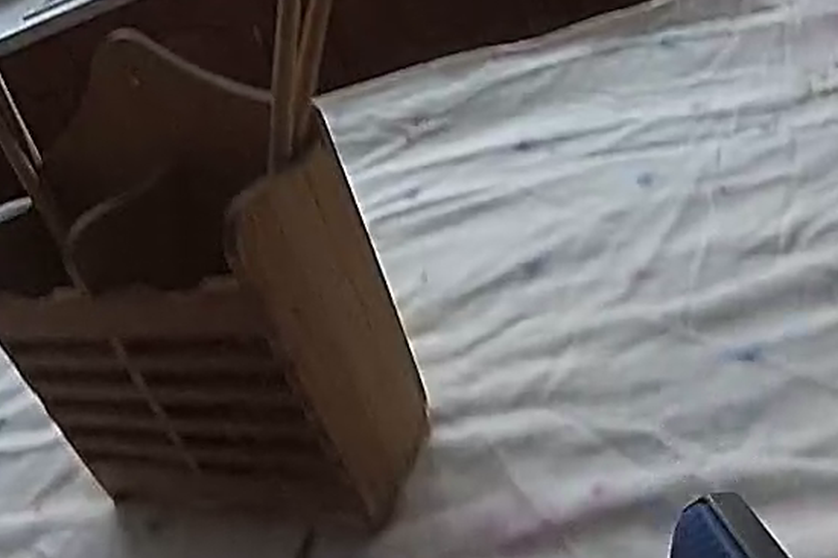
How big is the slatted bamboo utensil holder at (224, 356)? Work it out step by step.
Physical size ≈ 19.9 cm
Opposite edges: (79, 112), (365, 526)
Apparent size = sqrt((365 - 79)^2 + (526 - 112)^2) = 503 px
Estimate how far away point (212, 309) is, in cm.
30.3
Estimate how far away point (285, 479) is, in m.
0.346
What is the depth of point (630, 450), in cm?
32.1
